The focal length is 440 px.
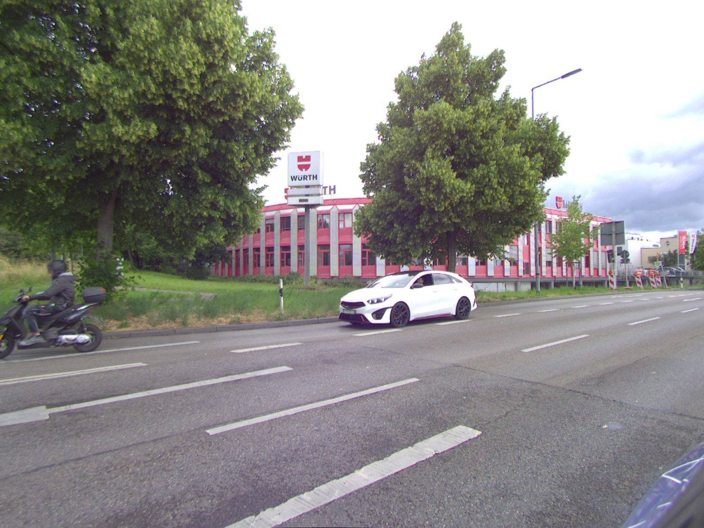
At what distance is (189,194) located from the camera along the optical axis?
1133cm

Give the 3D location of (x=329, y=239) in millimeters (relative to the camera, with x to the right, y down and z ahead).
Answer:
(-2148, -2201, 40509)

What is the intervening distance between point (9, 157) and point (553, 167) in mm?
19525

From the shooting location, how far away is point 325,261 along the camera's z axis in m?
42.4

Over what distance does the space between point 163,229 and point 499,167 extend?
12798 millimetres

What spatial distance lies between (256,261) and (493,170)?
42190mm

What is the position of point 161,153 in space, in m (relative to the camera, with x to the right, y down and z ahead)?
(-4.07, -2.27, 9.09)

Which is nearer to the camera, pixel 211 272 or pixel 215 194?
pixel 215 194

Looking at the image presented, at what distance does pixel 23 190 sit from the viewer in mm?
11992

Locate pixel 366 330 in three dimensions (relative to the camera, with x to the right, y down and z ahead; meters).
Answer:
(0.31, 1.46, 10.02)

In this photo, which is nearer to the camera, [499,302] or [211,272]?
[499,302]

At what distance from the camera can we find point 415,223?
1895cm

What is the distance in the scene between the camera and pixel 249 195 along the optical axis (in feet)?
41.1

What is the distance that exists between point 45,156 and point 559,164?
19.1 meters

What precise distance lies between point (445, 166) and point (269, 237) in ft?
98.3

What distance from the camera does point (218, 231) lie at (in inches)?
461

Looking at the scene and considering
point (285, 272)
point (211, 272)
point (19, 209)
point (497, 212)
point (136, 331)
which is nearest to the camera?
point (136, 331)

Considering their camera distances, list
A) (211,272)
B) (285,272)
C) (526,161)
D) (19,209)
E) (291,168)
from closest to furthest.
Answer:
(19,209), (526,161), (291,168), (285,272), (211,272)

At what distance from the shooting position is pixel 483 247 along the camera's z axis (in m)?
21.0

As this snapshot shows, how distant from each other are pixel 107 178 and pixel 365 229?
12.0 metres

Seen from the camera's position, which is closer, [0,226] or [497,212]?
[0,226]

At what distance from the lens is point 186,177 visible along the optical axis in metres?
11.6

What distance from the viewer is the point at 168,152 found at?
900 centimetres
